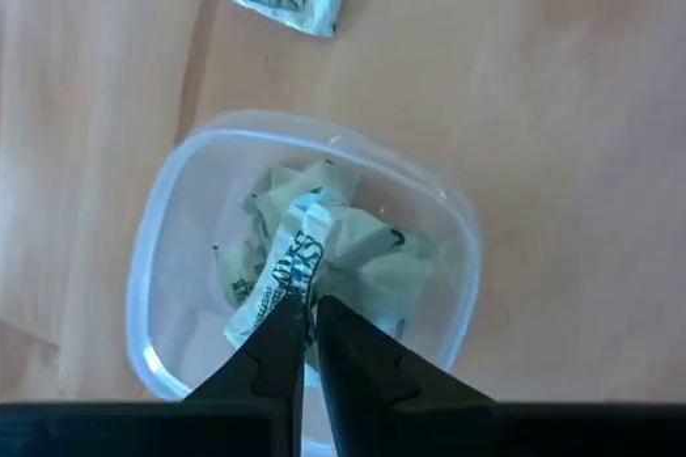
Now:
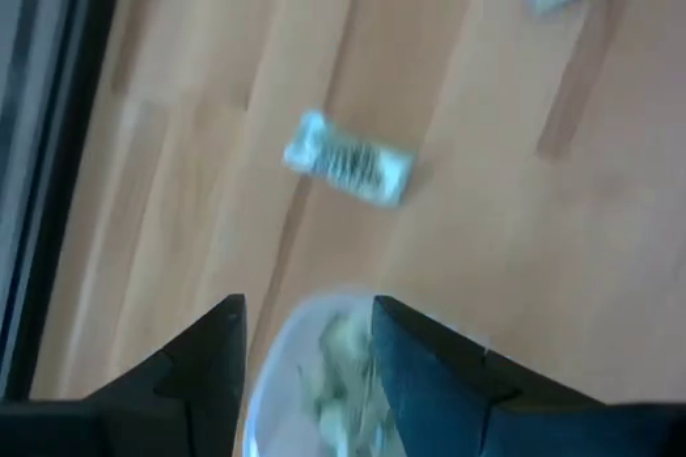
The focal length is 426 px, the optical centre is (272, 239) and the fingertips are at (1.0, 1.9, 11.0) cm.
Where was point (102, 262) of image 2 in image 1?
out of view
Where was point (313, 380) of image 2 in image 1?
[233, 260]
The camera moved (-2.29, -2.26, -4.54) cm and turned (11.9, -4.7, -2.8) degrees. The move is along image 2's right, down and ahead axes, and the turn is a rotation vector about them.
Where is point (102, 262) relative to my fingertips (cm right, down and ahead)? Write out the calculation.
In image 1: out of view, so can't triangulate
Depth ≈ 25.1 cm
Right of the camera = (x - centre x) · depth / focal length = (102 - 272) · 25.1 / 426 = -10.0 cm
Down from the camera = (y - centre y) · depth / focal length = (262 - 239) · 25.1 / 426 = 1.4 cm
From the fingertips = (right, down, depth) - fingertips = (-10.0, 1.4, 25.1) - (1.0, 1.9, 11.0) = (-11.0, -0.5, 14.1) cm
Between the fingers? no
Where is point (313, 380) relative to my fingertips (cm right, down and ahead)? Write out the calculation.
In image 1: (233, 260)
Lens distortion: small
With the camera's turn undone = (233, 260) rotated by (-11.9, 4.7, 2.8) degrees = (264, 350)
Shift in x = 264 - 313 = -49 px
Pixels from centre = 264 - 272 = -8 px
Depth = (focal length · move right - pixels from centre · move ahead) / shift = (426 · (-2.29) - (-8) · (-4.54)) / (-49) = (-975.54 - 36.32) / (-49) = -1011.86 / (-49) = 20.7 cm
Right of the camera = (x - centre x) · depth / focal length = (313 - 272) · 20.7 / 426 = 2.0 cm
Down from the camera = (y - centre y) · depth / focal length = (380 - 239) · 20.7 / 426 = 6.9 cm
From the fingertips = (right, down, depth) - fingertips = (2.0, 6.9, 20.7) - (1.0, 1.9, 11.0) = (1.0, 5.0, 9.7) cm
Between the fingers? no
